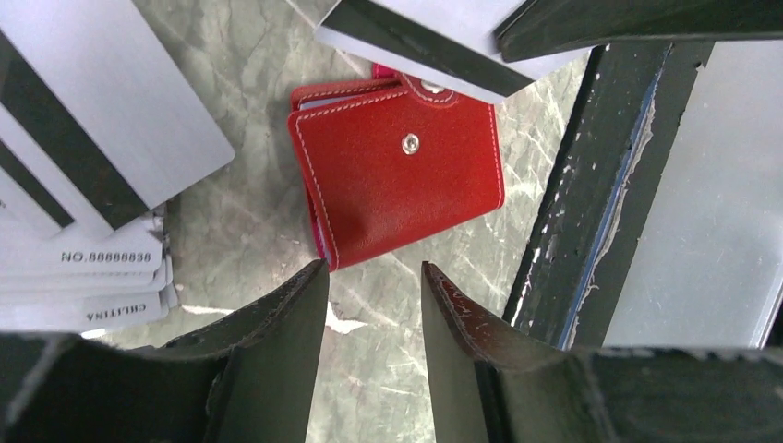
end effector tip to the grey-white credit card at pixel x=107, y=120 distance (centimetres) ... 10
